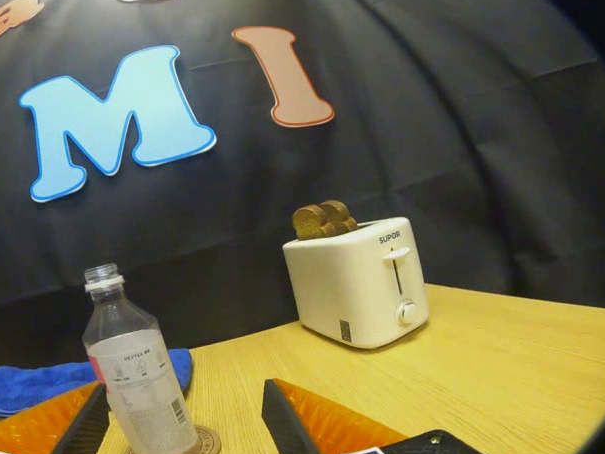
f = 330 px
* **closer to camera (the point at (163, 395) vs the point at (408, 135)):** The point at (163, 395).
* **depth to the point at (44, 59):** 45.7 cm.
* **farther from camera (the point at (431, 111) vs the point at (233, 306)):** The point at (431, 111).
* **nearer of the point at (389, 121) and the point at (203, 274):** The point at (203, 274).
* **dist the point at (44, 59) to the point at (389, 121):** 79.5 cm.
